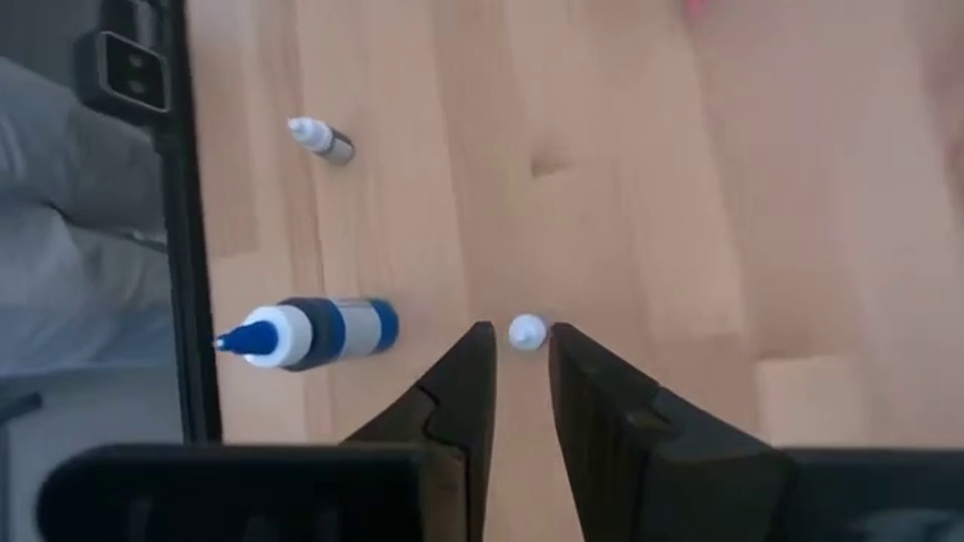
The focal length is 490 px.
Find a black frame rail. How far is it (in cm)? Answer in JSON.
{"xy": [184, 226], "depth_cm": 34.2}
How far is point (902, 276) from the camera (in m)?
0.217
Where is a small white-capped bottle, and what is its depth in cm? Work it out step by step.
Location: (524, 331)
Endpoints: (509, 331), (547, 331)
Span in the image = 547 - 509 = 38 px
Actual span: about 1.9 cm
Distance from the camera = focal length * actual span / span in the image = 490 * 1.9 / 38 = 24.5 cm
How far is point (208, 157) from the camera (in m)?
0.348
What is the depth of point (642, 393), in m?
0.072
